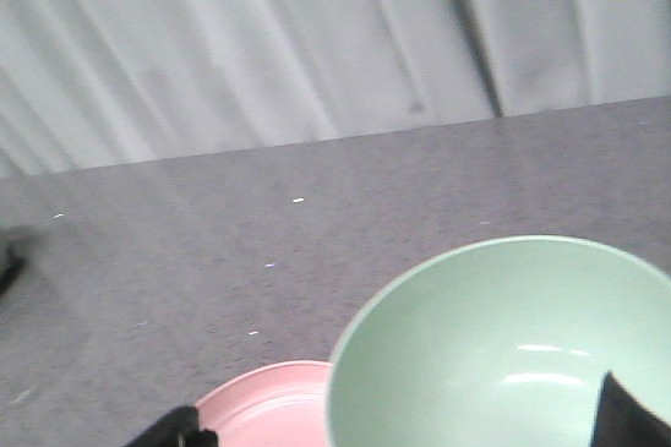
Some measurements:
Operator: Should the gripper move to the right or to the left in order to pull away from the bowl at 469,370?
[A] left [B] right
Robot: [A] left
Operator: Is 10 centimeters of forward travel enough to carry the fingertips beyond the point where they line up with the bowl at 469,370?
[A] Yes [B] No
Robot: [B] No
